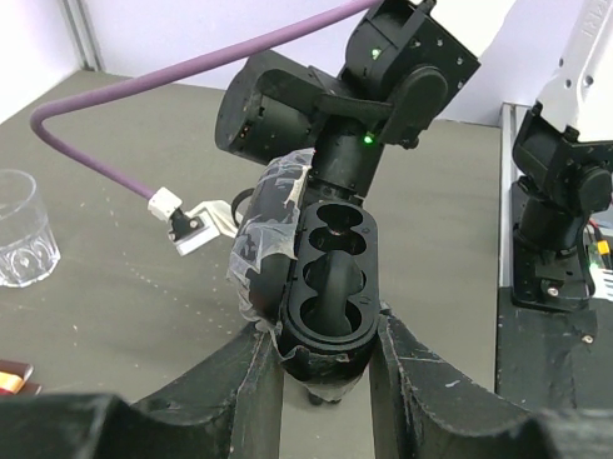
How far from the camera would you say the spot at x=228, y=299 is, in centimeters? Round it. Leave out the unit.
47
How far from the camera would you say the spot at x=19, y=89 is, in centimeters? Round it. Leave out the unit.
78
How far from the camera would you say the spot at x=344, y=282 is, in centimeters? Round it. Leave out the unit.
12
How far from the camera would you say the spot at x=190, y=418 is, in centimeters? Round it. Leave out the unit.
6
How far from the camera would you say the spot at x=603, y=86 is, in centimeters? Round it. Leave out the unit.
37
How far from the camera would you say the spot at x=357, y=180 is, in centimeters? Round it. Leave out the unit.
35
